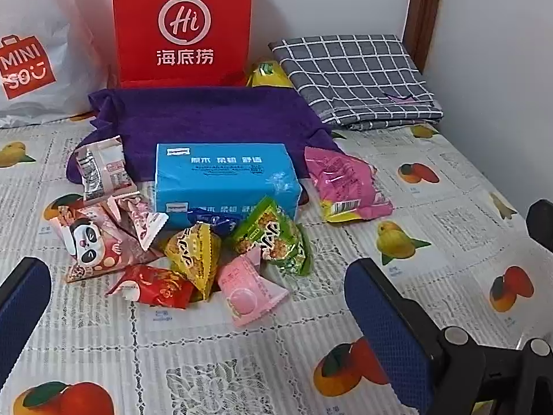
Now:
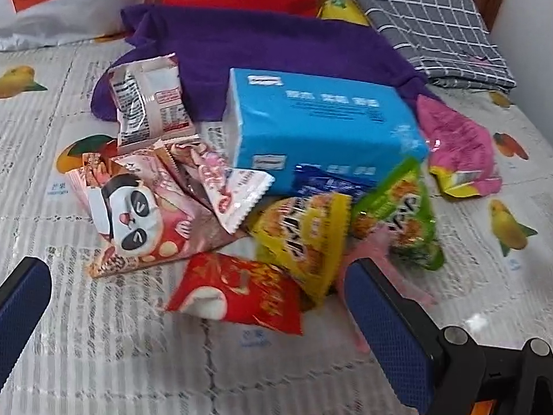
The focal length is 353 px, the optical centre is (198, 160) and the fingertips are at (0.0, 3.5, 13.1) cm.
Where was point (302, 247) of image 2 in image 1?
[190, 259]
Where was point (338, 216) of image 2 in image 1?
[205, 238]
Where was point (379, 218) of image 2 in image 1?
[253, 240]
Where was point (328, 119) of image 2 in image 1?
[218, 176]
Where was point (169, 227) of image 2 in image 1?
[108, 248]
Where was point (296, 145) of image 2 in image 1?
[195, 195]
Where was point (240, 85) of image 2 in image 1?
[160, 157]
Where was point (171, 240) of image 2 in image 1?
[111, 256]
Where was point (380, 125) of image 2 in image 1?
[259, 176]
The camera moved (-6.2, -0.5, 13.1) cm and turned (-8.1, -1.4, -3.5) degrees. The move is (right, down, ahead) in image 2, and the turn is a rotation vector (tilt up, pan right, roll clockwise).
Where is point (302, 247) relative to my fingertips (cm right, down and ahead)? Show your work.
Match in image 1: (190, 259)
Lens distortion: small
Corrected for the turn = (190, 259) rotated by (8.1, 1.4, 3.5) degrees = (194, 206)
Shift in x = 194 - 302 = -108 px
Pixels from centre = 194 - 198 = -4 px
Depth = (focal length · move right - pixels from centre · move ahead) / shift = (353 · (-6.2) - (-4) · 13.1) / (-108) = (-2188.6 - (-52.4)) / (-108) = -2136.2 / (-108) = 19.8 cm
Right of the camera ≈ 6.2 cm
Down from the camera ≈ 5.2 cm
From the fingertips = (right, down, depth) - fingertips = (6.2, 5.2, 19.8) - (0.0, 3.5, 13.1) = (6.2, 1.7, 6.7) cm
Between the fingers? no
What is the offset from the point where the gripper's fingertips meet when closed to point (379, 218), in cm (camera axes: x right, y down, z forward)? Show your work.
Match in image 1: (253, 240)
Lens distortion: too large to triangulate
Depth ≈ 21.0 cm
Right of the camera ≈ 12.0 cm
Down from the camera ≈ 3.9 cm
From the fingertips = (right, down, depth) - fingertips = (12.0, 3.9, 21.0) - (0.0, 3.5, 13.1) = (12.0, 0.4, 7.9) cm
Between the fingers? no
